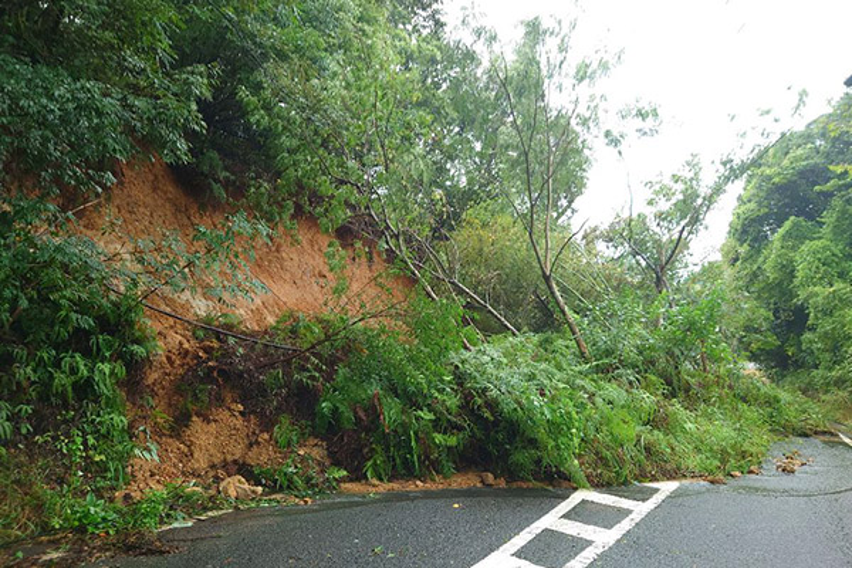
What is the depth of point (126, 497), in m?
3.614
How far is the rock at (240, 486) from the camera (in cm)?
416.0
